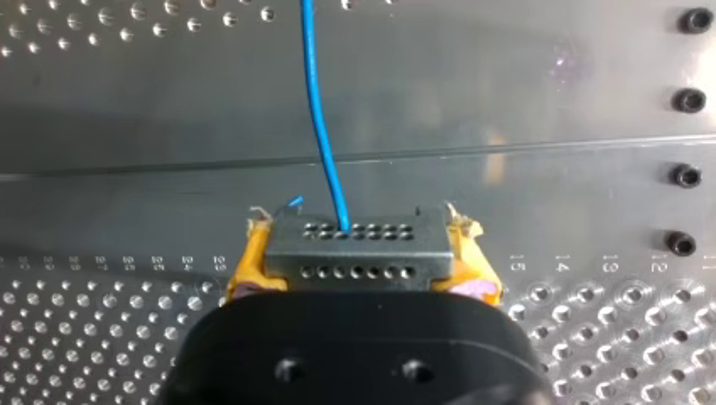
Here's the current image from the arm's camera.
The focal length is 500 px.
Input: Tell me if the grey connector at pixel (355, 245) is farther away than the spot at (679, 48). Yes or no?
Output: no
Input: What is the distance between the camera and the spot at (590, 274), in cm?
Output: 23
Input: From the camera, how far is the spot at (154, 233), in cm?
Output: 29
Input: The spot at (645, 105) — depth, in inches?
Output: 8
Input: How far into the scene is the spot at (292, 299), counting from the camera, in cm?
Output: 9
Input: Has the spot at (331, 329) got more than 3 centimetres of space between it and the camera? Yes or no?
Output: yes
